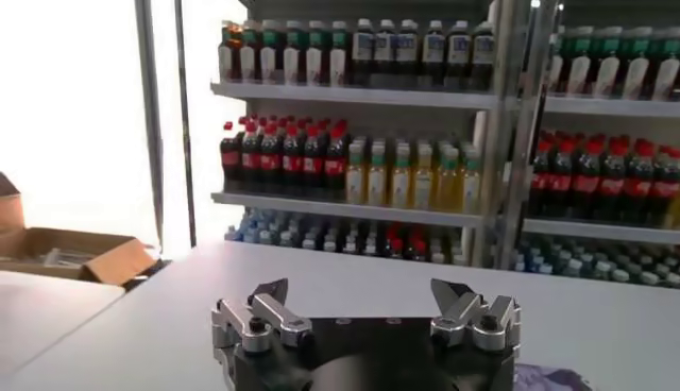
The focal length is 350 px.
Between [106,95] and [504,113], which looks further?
[106,95]

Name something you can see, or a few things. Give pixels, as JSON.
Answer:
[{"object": "shirt", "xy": [551, 378]}]

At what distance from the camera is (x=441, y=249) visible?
1232mm

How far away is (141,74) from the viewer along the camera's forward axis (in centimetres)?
175.3

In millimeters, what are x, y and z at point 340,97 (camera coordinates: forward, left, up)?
(1059, -2, 313)

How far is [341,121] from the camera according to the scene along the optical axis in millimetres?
1260

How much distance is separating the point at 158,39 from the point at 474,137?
156.6 cm

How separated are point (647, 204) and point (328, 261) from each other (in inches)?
40.05

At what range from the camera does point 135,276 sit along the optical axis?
192.4 cm

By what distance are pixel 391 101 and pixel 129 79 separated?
1486mm

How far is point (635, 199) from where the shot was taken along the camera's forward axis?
1.003 metres

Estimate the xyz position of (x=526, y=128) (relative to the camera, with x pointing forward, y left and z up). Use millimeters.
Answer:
(891, -477, 186)

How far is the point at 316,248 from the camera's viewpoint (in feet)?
3.939

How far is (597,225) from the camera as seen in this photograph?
1.014 meters

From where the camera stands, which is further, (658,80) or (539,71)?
(658,80)

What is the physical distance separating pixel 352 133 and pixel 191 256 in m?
0.937

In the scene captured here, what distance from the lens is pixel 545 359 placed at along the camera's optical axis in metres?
0.378

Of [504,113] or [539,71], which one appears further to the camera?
[504,113]
